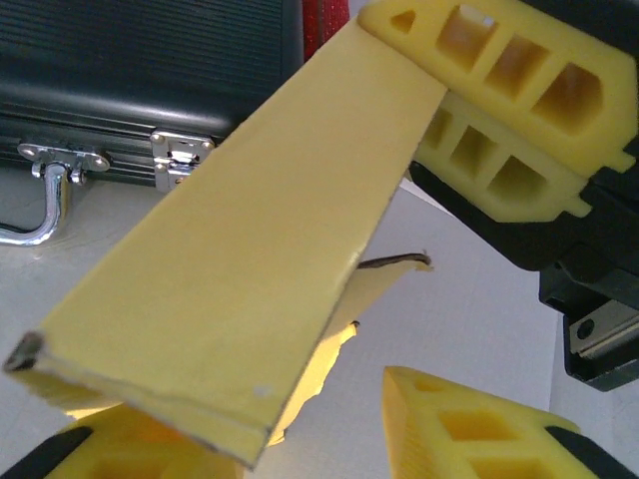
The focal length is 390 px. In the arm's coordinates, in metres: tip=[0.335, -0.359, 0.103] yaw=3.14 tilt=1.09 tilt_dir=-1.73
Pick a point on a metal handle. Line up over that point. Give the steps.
Metal handle: at (56, 174)
Where the gripper would land: (260, 441)
Gap right in the picture ≈ -0.098 m
Gap up in the picture ≈ 0.094 m
Picture right, in the arm's axes = (cos(yaw), sin(yaw)) = (cos(3.14), sin(3.14)) = (-1.000, 0.002)
Picture up, in the arm's axes = (-sin(yaw), cos(yaw)) = (-0.002, -1.000)
Move = gap right × picture right + gap up × picture up = -0.098 × (-1.000, 0.002) + 0.094 × (-0.002, -1.000) = (0.098, -0.094) m
Goal = tip + move = (0.335, -0.359) + (0.098, -0.094) = (0.433, -0.453) m
Length of the move = √(0.098² + (-0.094)²) = 0.136 m
Already lined up (within 0.02 m)? 0.136 ≥ 0.02, so no
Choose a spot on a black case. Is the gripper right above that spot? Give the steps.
Black case: at (98, 74)
Where the gripper would land: (260, 441)
Gap right in the picture ≈ -0.083 m
Gap up in the picture ≈ 0.117 m
Picture right, in the arm's axes = (cos(yaw), sin(yaw)) = (cos(3.14), sin(3.14)) = (-1.000, 0.002)
Picture up, in the arm's axes = (-sin(yaw), cos(yaw)) = (-0.002, -1.000)
Move = gap right × picture right + gap up × picture up = -0.083 × (-1.000, 0.002) + 0.117 × (-0.002, -1.000) = (0.083, -0.117) m
Goal = tip + move = (0.335, -0.359) + (0.083, -0.117) = (0.418, -0.476) m
Length of the move = √(0.083² + (-0.117)²) = 0.143 m
Lined up (within 0.02 m)? 0.143 ≥ 0.02, so no
